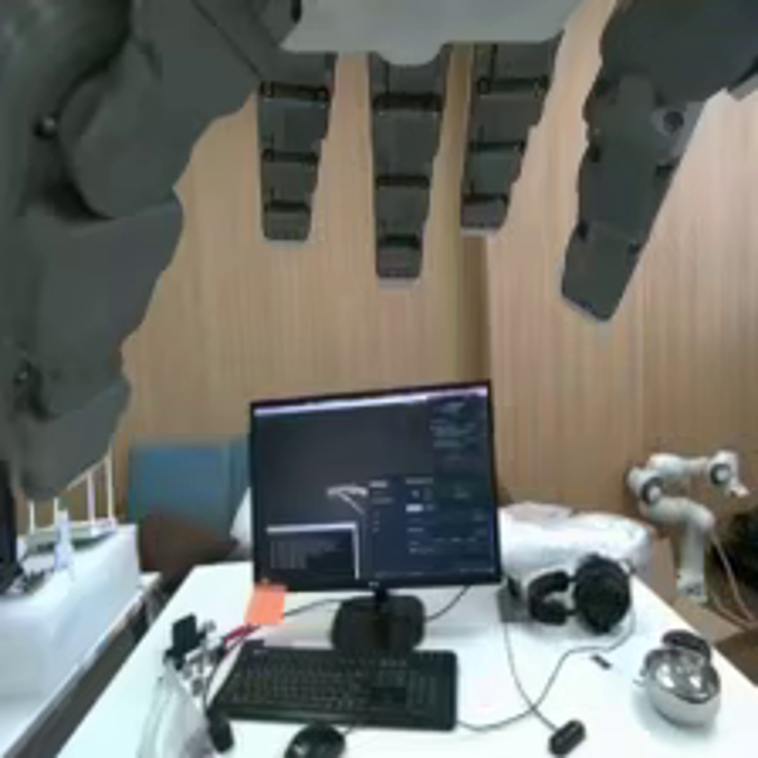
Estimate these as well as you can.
Actual length of the monitor at (384, 492), please. Roughly is fine. Answer: 526 millimeters
Distance of the black keyboard at (417, 692) relative to the monitor at (384, 492)? Roughly is fine. Answer: 305 millimeters
Depth estimate for the black keyboard at (417, 692), please. Roughly is fine. Answer: 818 millimeters
distance camera the monitor at (384, 492)
Roughly is fine. Answer: 1006 millimeters
